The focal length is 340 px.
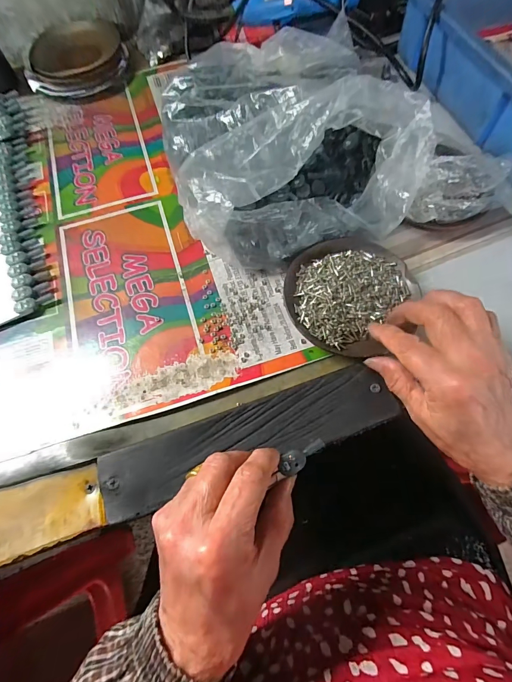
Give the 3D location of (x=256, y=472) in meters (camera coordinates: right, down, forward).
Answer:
(0.000, 0.075, 0.193)

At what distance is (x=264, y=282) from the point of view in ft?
1.045

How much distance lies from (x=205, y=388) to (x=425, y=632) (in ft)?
0.767

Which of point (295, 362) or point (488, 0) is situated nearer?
point (295, 362)

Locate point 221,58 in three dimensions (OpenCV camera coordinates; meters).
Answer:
(-0.039, -0.316, 0.379)

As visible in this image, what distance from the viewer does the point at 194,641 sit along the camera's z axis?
17.0 centimetres

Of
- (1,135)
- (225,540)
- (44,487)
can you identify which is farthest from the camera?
(1,135)

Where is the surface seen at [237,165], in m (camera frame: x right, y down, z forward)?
(-0.018, -0.174, 0.334)

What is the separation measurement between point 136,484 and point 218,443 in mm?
65

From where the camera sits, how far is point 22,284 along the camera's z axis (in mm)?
314

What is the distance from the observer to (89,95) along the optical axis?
0.435m

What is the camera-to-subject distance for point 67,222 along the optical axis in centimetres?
35.5

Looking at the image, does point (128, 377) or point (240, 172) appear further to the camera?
point (240, 172)

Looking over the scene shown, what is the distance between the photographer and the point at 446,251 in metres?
0.332

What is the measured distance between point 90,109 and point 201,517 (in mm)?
495

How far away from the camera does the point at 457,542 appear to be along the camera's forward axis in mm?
337

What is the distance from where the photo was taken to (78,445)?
0.853 ft

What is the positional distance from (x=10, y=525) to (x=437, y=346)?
328 millimetres

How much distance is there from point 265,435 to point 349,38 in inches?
18.54

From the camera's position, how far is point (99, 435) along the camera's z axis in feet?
0.868

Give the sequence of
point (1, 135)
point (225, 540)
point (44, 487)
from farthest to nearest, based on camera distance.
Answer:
point (1, 135)
point (44, 487)
point (225, 540)

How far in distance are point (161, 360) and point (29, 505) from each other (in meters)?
0.139
